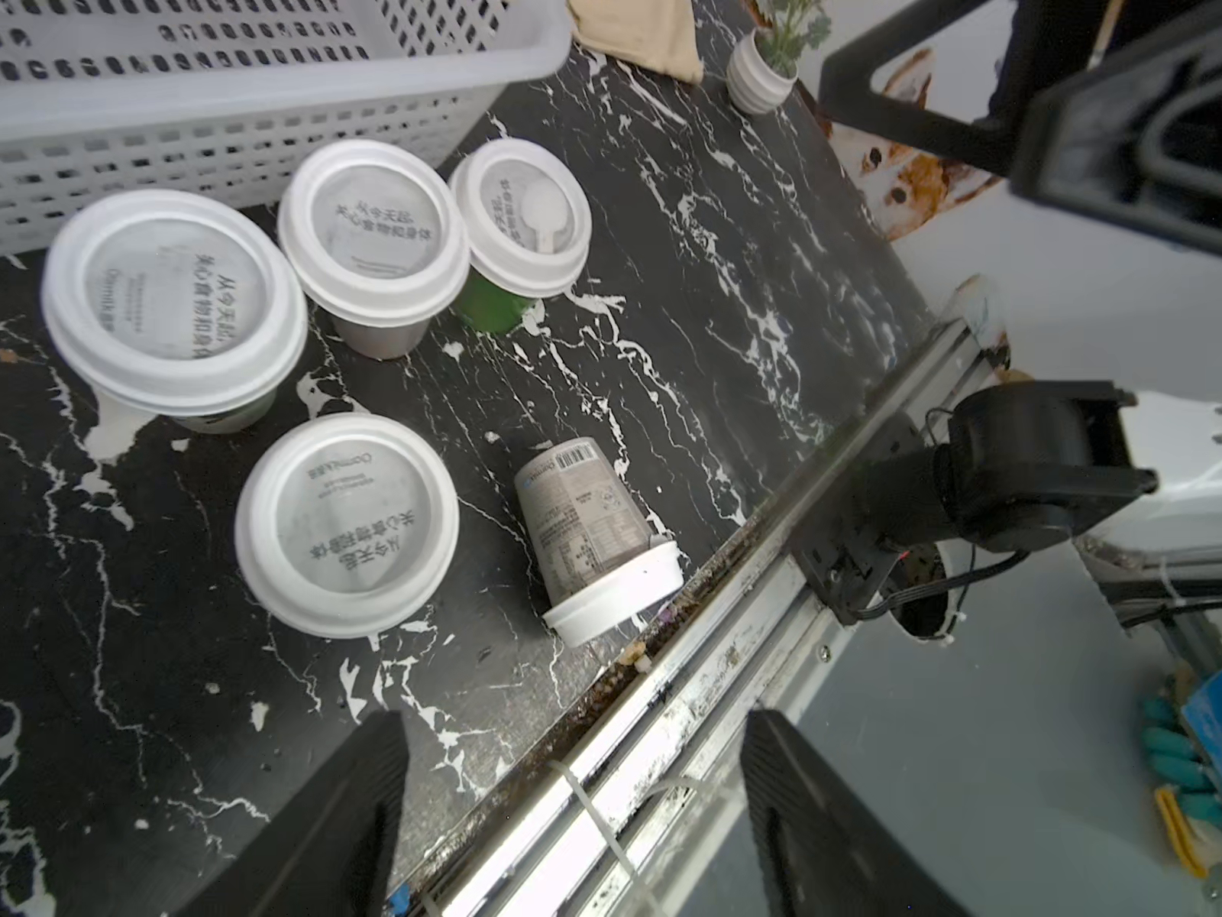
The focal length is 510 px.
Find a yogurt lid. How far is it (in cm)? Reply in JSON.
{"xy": [347, 501], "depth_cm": 17.7}
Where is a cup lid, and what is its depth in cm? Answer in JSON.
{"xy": [521, 196], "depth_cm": 24.4}
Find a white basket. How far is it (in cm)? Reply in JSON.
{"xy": [32, 106], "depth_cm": 13.6}
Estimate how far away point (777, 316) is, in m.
0.42
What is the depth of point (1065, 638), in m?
0.48
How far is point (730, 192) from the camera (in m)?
0.44
